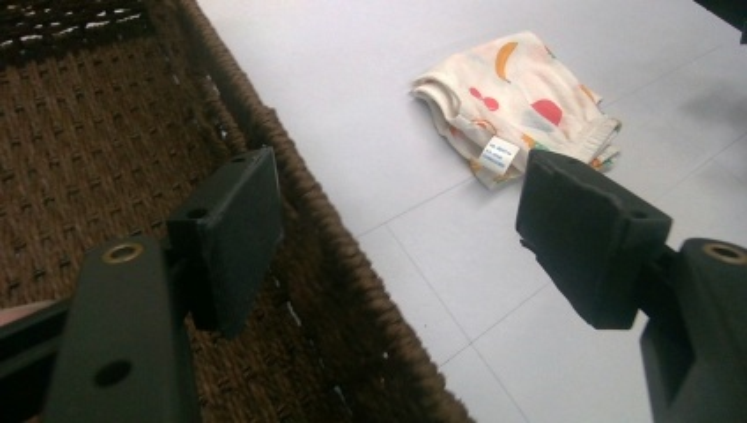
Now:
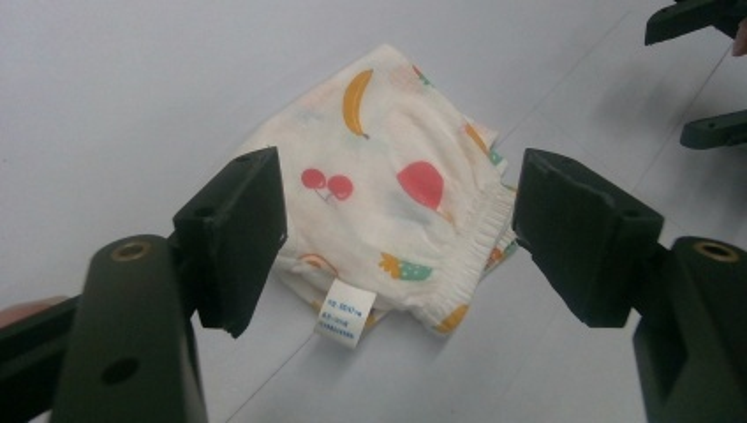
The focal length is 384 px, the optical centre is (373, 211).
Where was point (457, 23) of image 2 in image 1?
[575, 33]
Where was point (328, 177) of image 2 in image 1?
[483, 96]
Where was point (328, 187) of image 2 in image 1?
[483, 101]
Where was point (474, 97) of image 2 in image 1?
[585, 78]
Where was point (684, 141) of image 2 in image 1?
out of view
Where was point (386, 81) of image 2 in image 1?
[525, 52]
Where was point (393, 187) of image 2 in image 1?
[527, 110]
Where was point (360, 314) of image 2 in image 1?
[510, 154]
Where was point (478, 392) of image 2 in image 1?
hidden
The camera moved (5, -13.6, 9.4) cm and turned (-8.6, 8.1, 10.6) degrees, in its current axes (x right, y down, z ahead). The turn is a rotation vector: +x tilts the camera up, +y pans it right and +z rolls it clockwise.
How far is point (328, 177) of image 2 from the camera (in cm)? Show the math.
In image 1: (483, 96)
Lens distortion: small
Without the rotation = (483, 96) rotated by (8.6, -8.1, -10.6) degrees = (402, 20)
Disparity in y = 20 - 177 = -157 px
Pixels from centre = 20 - 211 = -191 px
Depth = (focal length * move down - pixels from centre * move ahead) / disparity = (384 * (-13.6) - (-191) * 9.4) / (-157) = (-5222.4 - (-1795.4)) / (-157) = -3427 / (-157) = 21.8 cm
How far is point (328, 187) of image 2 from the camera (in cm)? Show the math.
In image 1: (483, 101)
Lens distortion: small
Without the rotation = (483, 101) rotated by (8.6, -8.1, -10.6) degrees = (403, 25)
Disparity in y = 25 - 187 = -162 px
Pixels from centre = 25 - 211 = -186 px
Depth = (focal length * move down - pixels from centre * move ahead) / disparity = (384 * (-13.6) - (-186) * 9.4) / (-162) = (-5222.4 - (-1748.4)) / (-162) = -3474 / (-162) = 21.4 cm
